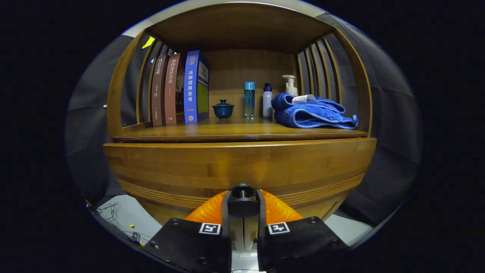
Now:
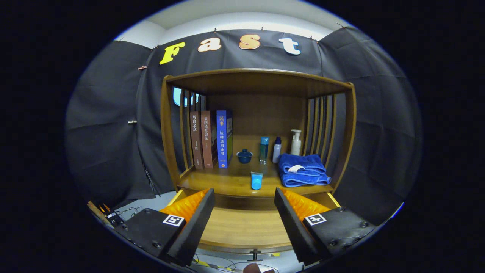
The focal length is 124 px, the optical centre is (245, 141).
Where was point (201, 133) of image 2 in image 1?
[165, 76]
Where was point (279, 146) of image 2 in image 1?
[270, 94]
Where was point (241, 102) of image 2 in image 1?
[219, 55]
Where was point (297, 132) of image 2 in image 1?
[290, 77]
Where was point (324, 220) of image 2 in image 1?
on the gripper
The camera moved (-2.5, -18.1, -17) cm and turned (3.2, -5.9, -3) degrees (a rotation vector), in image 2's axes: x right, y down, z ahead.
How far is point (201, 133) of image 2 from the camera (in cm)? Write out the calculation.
In image 1: (165, 76)
Lens distortion: too large to triangulate
Estimated depth ≈ 47.4 cm
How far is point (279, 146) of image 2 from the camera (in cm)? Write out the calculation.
In image 1: (270, 94)
Lens distortion: too large to triangulate
Estimated depth ≈ 55.1 cm
